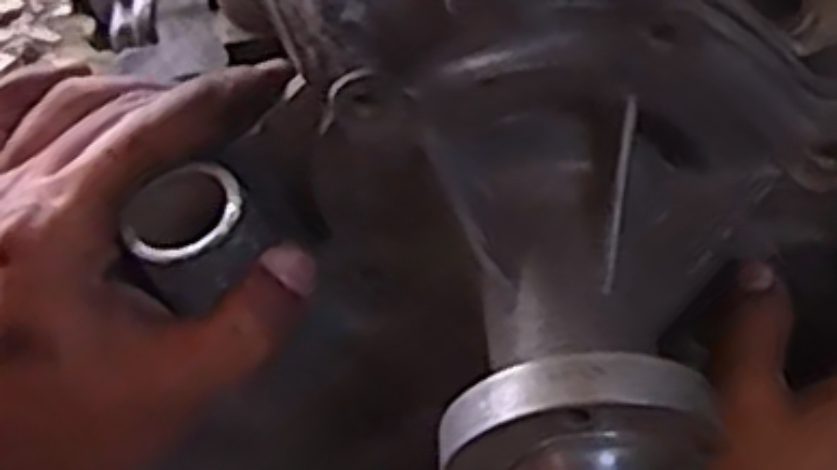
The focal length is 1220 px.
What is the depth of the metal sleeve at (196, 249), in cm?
32.5
